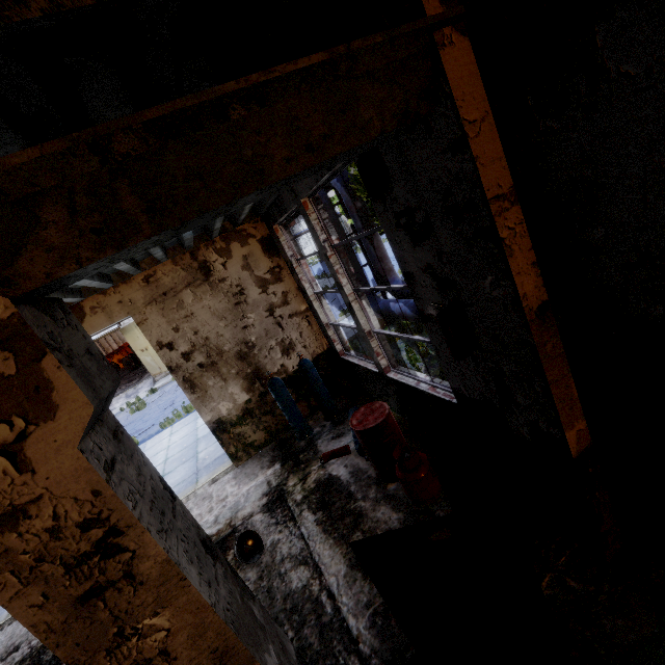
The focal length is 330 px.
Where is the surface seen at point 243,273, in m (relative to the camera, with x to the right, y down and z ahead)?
(-1.89, -1.25, 7.06)

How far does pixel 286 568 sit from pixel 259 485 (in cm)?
212

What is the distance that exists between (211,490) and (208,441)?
9.56 feet

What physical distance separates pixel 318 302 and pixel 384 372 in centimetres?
236

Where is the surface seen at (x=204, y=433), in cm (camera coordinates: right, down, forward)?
(-400, 316, 1038)

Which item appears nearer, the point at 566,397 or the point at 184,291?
the point at 566,397

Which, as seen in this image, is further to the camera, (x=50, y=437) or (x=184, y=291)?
(x=184, y=291)

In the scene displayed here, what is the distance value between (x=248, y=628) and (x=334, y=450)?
4.14 m

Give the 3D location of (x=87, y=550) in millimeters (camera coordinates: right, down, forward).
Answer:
(-1054, 937, 1432)

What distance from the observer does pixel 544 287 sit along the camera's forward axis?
7.57 feet

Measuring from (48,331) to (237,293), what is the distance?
18.9 feet

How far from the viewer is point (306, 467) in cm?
623

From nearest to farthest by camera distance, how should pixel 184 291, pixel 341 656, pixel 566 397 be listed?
pixel 566 397, pixel 341 656, pixel 184 291

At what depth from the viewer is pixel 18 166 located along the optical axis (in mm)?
1195

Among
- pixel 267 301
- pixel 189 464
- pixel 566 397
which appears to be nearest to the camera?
pixel 566 397

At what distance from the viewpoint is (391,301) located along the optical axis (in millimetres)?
9086

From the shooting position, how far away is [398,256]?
359 cm

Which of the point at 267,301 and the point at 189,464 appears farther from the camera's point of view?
the point at 189,464

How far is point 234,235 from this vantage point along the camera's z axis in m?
6.92

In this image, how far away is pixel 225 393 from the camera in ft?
23.5

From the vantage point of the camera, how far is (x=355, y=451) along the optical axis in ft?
19.6

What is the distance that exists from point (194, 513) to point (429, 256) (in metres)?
6.57

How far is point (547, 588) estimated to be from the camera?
2975 mm
